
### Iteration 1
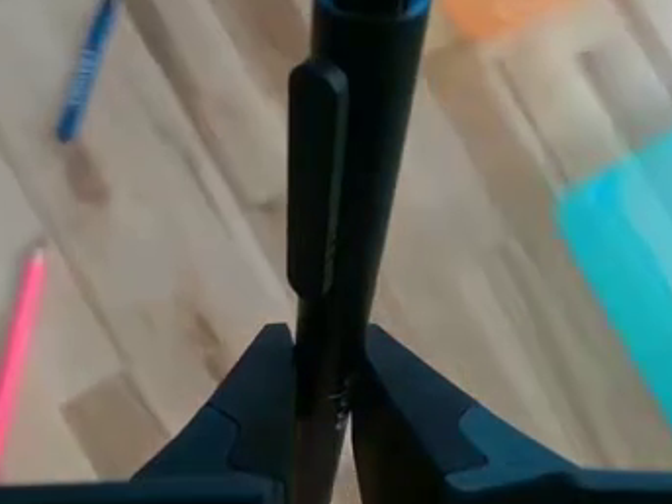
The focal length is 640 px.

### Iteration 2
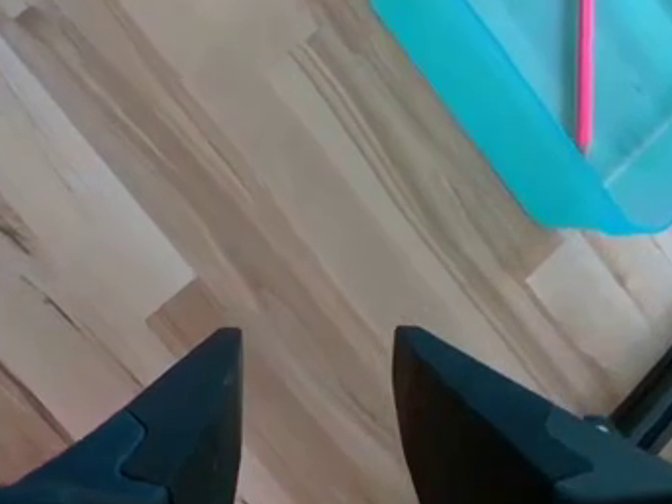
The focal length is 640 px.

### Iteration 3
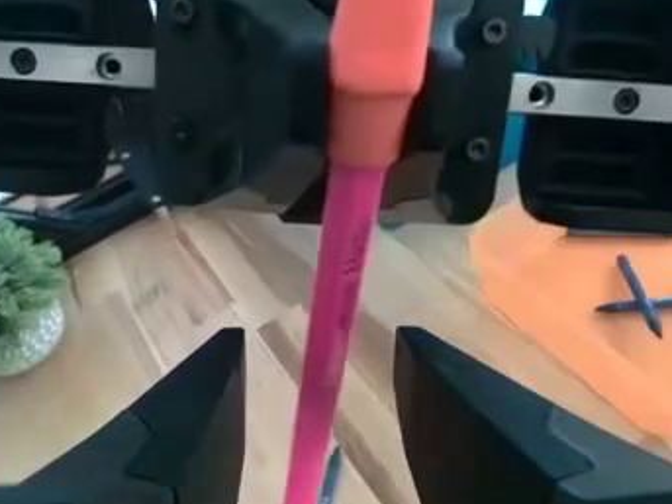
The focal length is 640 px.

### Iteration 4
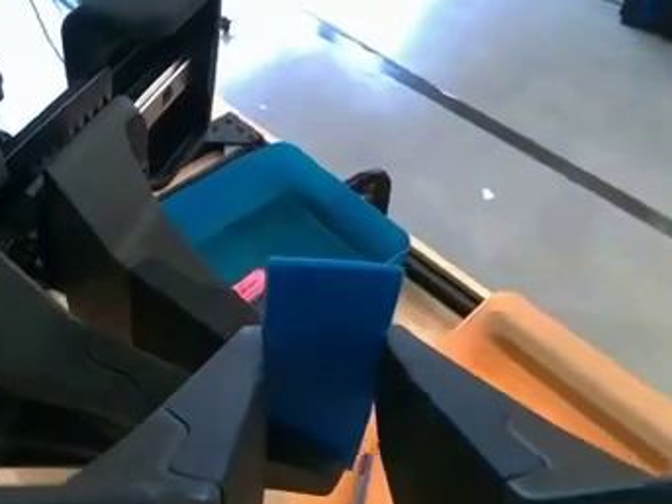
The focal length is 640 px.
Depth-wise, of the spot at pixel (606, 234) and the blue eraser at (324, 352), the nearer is the blue eraser at (324, 352).
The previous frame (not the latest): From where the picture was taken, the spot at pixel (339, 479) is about 448 mm away.
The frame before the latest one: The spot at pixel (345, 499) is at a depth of 438 mm.
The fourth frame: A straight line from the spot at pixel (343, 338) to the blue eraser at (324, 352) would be 4 mm long.
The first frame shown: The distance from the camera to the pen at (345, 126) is 69 mm.
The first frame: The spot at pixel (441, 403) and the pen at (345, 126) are 35 mm apart.
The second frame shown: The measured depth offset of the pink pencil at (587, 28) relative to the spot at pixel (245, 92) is 67 mm.
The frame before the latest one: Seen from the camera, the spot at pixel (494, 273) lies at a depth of 544 mm.
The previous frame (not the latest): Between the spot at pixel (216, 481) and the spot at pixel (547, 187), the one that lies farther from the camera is the spot at pixel (547, 187).
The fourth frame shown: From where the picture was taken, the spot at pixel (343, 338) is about 98 mm away.
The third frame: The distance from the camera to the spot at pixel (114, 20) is 147 mm.
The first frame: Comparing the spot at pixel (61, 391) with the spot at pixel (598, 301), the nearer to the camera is the spot at pixel (61, 391).
